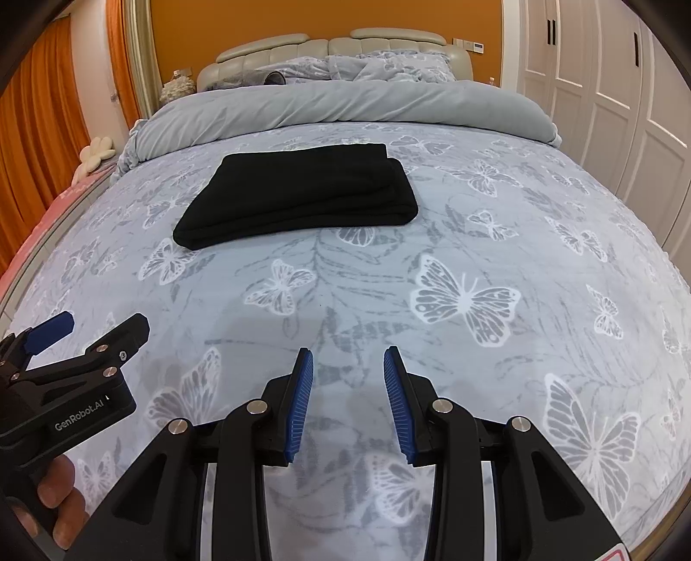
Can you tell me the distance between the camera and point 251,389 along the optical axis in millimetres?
195

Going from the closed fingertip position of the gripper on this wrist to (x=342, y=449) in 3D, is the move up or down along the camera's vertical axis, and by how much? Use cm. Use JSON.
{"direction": "down", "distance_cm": 7.3}

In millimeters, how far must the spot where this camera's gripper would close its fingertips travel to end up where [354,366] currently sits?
79

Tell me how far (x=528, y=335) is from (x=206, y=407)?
0.292 metres

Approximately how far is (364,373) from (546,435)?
6.42 inches

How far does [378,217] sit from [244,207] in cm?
16.8

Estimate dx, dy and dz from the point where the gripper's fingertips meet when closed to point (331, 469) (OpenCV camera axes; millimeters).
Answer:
(-12, 85, 23)

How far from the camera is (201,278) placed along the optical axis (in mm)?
286

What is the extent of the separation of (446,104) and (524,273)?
697 mm

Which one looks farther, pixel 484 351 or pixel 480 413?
pixel 484 351

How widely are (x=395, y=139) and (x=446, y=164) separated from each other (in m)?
0.192

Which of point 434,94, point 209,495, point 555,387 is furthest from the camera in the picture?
point 434,94

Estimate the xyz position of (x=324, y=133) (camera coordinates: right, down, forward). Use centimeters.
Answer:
(-6.3, -44.1, 65.8)

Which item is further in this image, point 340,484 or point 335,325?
point 335,325

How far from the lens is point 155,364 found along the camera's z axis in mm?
210

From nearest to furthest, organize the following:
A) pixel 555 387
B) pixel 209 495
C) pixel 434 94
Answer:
pixel 209 495
pixel 555 387
pixel 434 94

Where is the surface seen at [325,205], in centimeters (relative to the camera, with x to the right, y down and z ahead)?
(-2.6, -10.1, 30.9)

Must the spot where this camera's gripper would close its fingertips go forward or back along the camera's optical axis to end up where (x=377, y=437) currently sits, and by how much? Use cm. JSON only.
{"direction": "forward", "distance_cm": 3.8}

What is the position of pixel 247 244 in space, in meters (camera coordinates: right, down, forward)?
(-0.126, -0.057, 0.319)

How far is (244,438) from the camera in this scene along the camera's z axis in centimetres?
6.4

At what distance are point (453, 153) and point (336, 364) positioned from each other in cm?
53.3

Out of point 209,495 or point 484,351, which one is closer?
point 209,495

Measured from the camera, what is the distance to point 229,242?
1.072ft

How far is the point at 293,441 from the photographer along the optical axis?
7.1cm

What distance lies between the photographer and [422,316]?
0.764 ft

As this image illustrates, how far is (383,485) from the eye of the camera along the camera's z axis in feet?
0.466

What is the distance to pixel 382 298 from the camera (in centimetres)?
24.9
